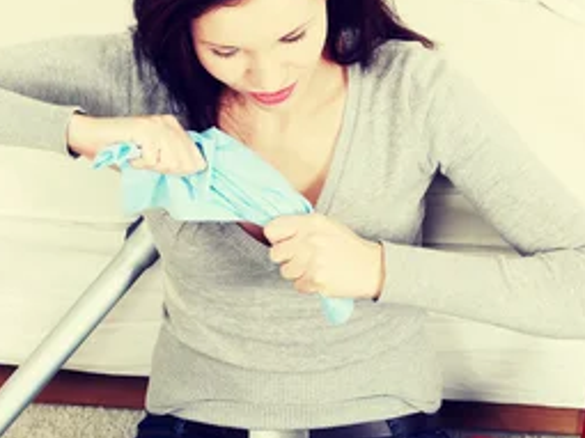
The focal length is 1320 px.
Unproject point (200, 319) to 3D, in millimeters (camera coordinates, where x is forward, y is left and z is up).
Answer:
(1407, 98, -108)

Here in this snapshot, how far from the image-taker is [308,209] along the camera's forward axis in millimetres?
1204

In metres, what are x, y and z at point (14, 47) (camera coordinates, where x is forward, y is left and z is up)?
(1.37, 0.28, 0.18)

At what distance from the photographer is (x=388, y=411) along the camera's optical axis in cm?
141

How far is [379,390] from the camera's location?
141 cm

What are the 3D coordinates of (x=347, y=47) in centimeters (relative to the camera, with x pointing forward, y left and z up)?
(127, -5, 16)

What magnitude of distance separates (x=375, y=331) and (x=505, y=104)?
33 centimetres

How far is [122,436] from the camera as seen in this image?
1.77 metres

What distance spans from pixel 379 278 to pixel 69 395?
0.76m

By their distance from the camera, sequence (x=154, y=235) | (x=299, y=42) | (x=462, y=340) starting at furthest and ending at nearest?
(x=462, y=340), (x=154, y=235), (x=299, y=42)

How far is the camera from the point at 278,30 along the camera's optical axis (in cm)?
115

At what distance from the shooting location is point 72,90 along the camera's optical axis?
136 centimetres

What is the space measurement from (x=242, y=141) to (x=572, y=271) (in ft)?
1.15

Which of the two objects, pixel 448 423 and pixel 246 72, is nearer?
pixel 246 72

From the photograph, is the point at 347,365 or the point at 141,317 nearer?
the point at 347,365

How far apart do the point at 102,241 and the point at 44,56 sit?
322 millimetres

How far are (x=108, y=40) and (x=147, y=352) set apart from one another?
1.77ft

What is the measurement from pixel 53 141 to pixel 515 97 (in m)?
0.56

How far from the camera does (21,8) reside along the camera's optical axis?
1.72 meters

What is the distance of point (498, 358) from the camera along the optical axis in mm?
1685

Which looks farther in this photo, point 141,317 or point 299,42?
point 141,317

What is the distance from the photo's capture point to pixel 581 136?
151 centimetres

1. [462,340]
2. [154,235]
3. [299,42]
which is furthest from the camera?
[462,340]
